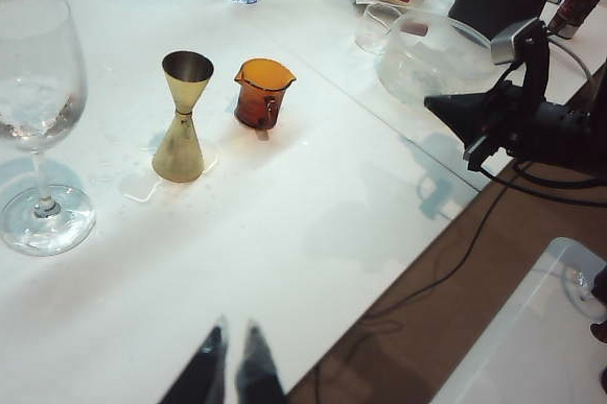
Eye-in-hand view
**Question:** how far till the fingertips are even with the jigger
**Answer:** Around 33.2 cm.

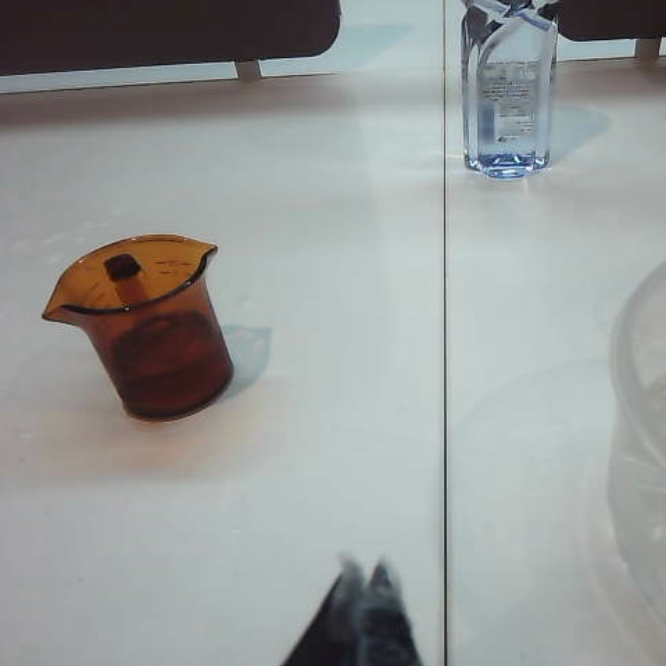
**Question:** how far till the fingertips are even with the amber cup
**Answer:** Around 15.0 cm.

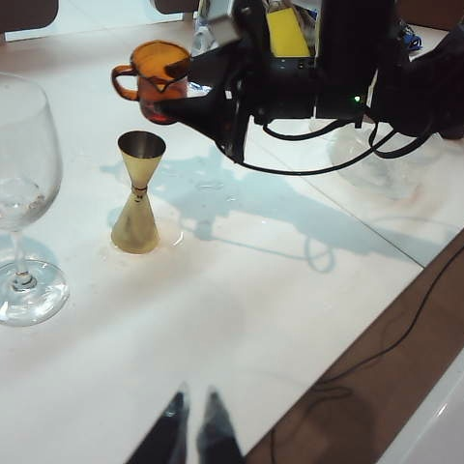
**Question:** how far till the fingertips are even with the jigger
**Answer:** Around 33.5 cm.

